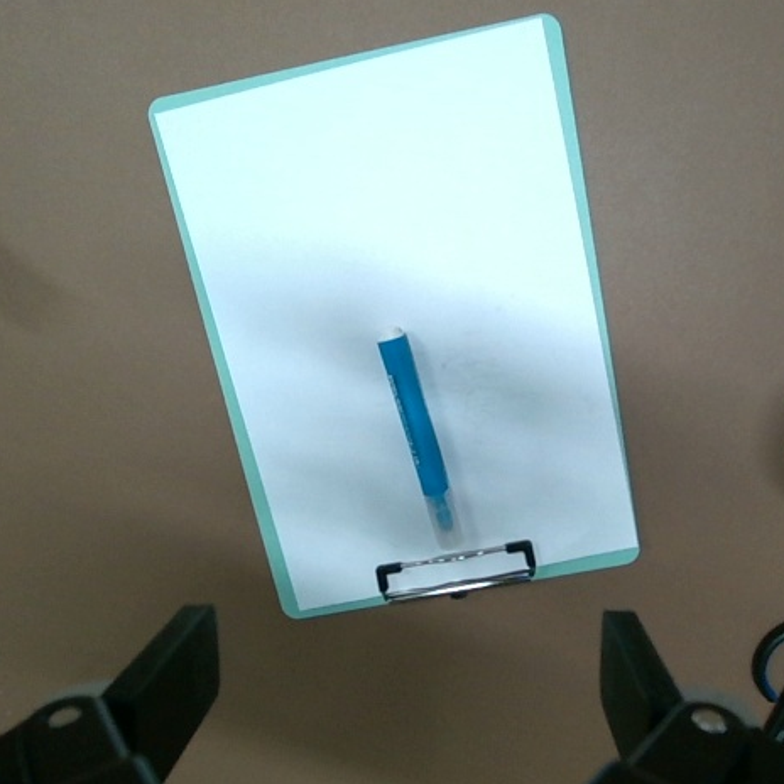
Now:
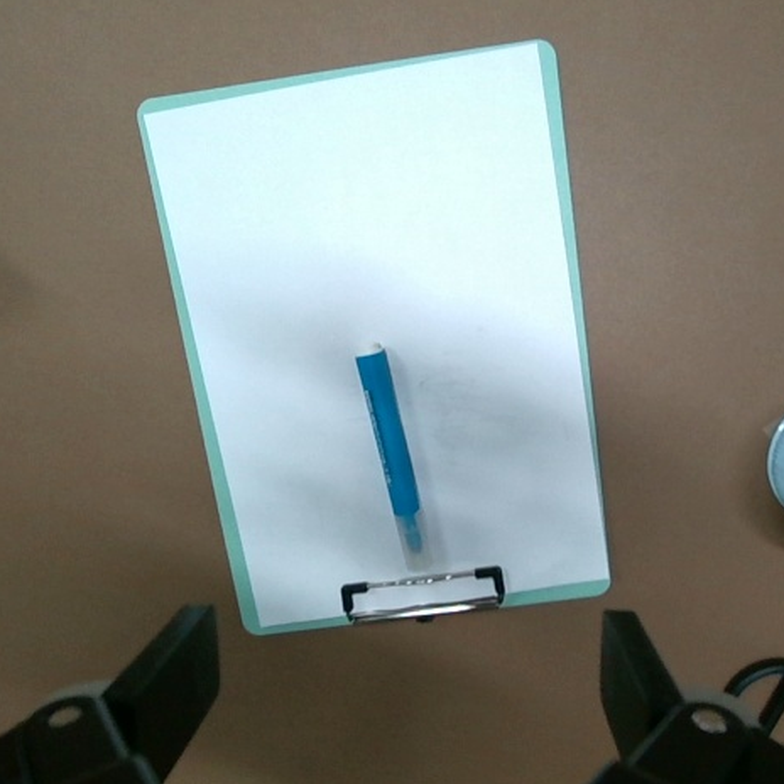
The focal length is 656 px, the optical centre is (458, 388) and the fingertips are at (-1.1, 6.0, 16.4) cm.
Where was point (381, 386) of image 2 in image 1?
[404, 370]
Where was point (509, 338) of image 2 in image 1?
[528, 316]
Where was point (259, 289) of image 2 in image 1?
[278, 280]
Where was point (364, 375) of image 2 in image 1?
[386, 360]
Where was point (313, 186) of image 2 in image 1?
[326, 175]
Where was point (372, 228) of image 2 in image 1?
[387, 214]
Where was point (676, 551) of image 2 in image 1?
[703, 517]
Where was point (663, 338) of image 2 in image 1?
[681, 307]
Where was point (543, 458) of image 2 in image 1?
[567, 433]
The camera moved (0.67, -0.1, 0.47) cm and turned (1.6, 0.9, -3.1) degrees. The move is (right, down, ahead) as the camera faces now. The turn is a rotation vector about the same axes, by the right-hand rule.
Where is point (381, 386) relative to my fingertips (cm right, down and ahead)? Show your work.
Match in image 1: (404, 370)
Lens distortion: small
With the camera's turn undone = (404, 370) rotated by (-1.6, -0.9, 3.1) degrees = (394, 385)
Shift in x = 394 - 381 = 13 px
Pixels from centre = 394 - 458 = -64 px
Depth = (focal length · move right - pixels from centre · move ahead) / shift = (656 · 0.67 - (-64) · 0.47) / 13 = (439.52 - (-30.08)) / 13 = 469.6 / 13 = 36.1 cm
Right of the camera = (x - centre x) · depth / focal length = (381 - 458) · 36.1 / 656 = -4.2 cm
Down from the camera = (y - centre y) · depth / focal length = (386 - 388) · 36.1 / 656 = -0.1 cm
From the fingertips = (right, down, depth) - fingertips = (-4.2, -0.1, 36.1) - (-1.1, 6.0, 16.4) = (-3.1, -6.1, 19.7) cm
Between the fingers? no
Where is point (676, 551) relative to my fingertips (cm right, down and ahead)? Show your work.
Match in image 1: (703, 517)
Lens distortion: small
With the camera's turn undone = (703, 517) rotated by (-1.6, -0.9, 3.1) degrees = (685, 548)
Shift in x = 685 - 676 = 9 px, too small to triangulate
Depth ≈ 38.3 cm
Right of the camera = (x - centre x) · depth / focal length = (676 - 458) · 38.3 / 656 = 12.7 cm
Down from the camera = (y - centre y) · depth / focal length = (551 - 388) · 38.3 / 656 = 9.5 cm
From the fingertips = (right, down, depth) - fingertips = (12.7, 9.5, 38.3) - (-1.1, 6.0, 16.4) = (13.8, 3.5, 21.9) cm
Between the fingers? no
